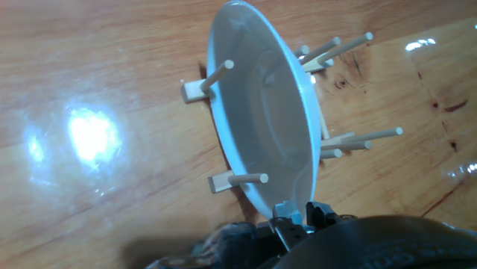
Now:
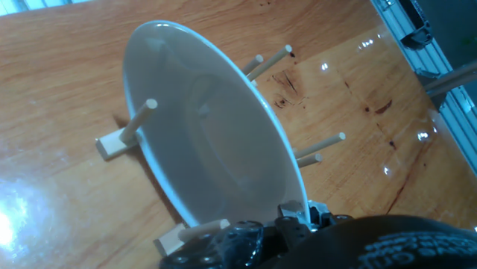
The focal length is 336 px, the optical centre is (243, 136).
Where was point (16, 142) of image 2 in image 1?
[102, 81]
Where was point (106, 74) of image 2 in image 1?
[182, 33]
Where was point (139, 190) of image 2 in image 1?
[192, 141]
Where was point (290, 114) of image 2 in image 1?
[347, 96]
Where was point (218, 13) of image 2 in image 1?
out of view
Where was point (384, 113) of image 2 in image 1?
[453, 112]
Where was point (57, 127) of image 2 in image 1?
[135, 74]
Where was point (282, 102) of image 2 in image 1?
[342, 83]
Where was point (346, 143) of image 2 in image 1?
[402, 136]
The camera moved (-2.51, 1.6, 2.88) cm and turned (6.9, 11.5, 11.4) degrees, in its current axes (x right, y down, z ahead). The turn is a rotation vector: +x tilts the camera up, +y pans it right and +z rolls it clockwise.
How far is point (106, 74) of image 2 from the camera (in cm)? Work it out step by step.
Match in image 1: (182, 33)
Lens distortion: small
Corrected for the turn = (182, 33) rotated by (-6.9, -11.5, -11.4) degrees = (95, 92)
Parallax in y = 92 - 74 = 18 px
Pixels from centre = 92 - 136 = -44 px
Depth = (focal length * move down - pixels from centre * move ahead) / parallax = (336 * 1.6 - (-44) * 2.88) / 18 = (537.6 - (-126.72)) / 18 = 664.32 / 18 = 36.9 cm
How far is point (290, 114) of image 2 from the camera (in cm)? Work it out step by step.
Match in image 1: (347, 96)
Lens distortion: small
Corrected for the turn = (347, 96) rotated by (-6.9, -11.5, -11.4) degrees = (271, 125)
Parallax in x = 271 - 290 = -19 px
Pixels from centre = 271 - 243 = 28 px
Depth = (focal length * move right - pixels from centre * move ahead) / parallax = (336 * (-2.51) - 28 * 2.88) / (-19) = (-843.36 - 80.64) / (-19) = -924 / (-19) = 48.6 cm
